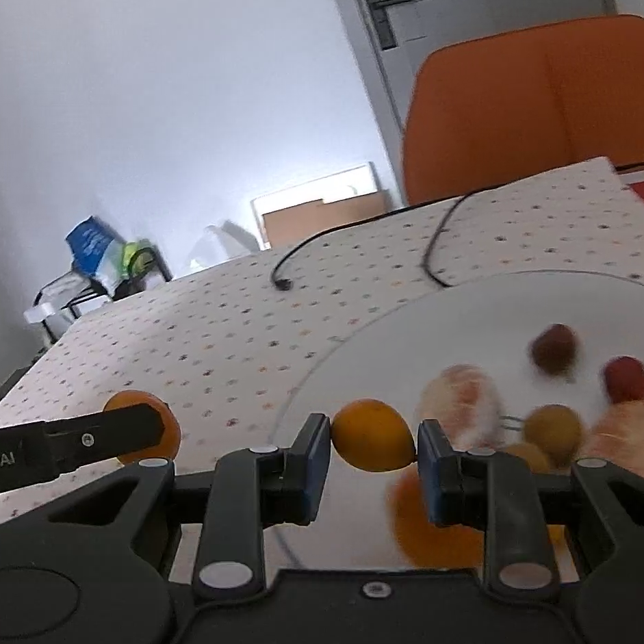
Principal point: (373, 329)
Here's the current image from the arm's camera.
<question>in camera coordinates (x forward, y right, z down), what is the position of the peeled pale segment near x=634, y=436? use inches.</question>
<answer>(7.0, 4.0, 2.0)</answer>
